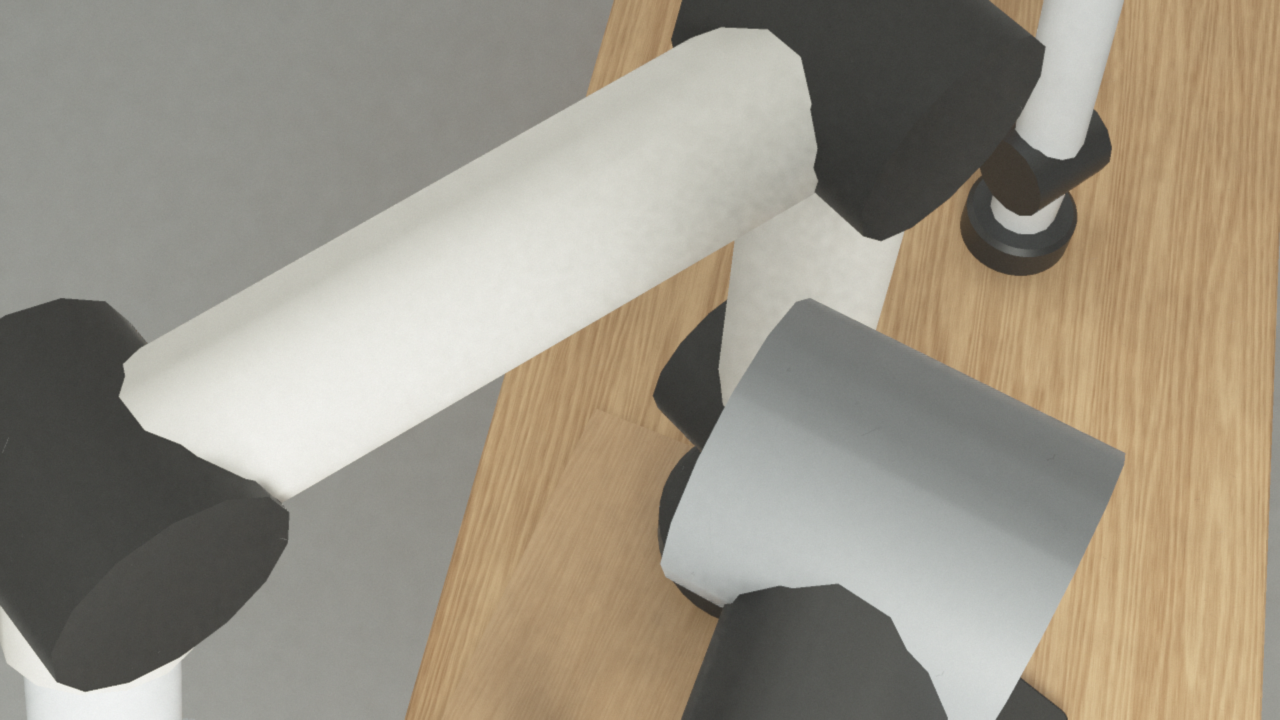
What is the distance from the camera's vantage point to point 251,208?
223.9 centimetres

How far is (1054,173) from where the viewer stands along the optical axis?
3.753 feet

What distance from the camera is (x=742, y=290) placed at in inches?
32.17

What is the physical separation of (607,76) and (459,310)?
0.736m

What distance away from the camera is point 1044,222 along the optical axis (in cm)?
121.4

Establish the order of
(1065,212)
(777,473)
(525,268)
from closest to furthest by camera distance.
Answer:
(777,473) → (525,268) → (1065,212)

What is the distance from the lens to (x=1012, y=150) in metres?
1.144

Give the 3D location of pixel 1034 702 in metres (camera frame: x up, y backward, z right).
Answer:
(-0.224, -1.081, 0.258)

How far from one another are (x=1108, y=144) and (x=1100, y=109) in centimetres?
17.4

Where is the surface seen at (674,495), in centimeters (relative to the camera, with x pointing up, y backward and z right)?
(-9.2, -111.5, 2.3)

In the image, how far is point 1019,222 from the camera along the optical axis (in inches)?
47.72

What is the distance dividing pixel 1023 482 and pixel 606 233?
0.745 feet

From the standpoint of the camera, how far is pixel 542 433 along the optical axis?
117.7cm

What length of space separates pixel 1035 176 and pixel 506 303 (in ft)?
2.000

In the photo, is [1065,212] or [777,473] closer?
[777,473]

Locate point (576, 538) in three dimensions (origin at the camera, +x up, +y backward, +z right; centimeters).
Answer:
(-12.3, -113.7, -4.4)

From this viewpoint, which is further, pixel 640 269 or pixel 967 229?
pixel 967 229

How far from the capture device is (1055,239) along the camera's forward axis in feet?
4.008

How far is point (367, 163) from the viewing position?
2278mm

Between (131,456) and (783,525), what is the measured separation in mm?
262

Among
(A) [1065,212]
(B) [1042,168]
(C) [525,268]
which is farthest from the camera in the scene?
(A) [1065,212]

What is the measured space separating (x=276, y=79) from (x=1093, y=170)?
1468 millimetres

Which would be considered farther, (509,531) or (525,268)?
(509,531)
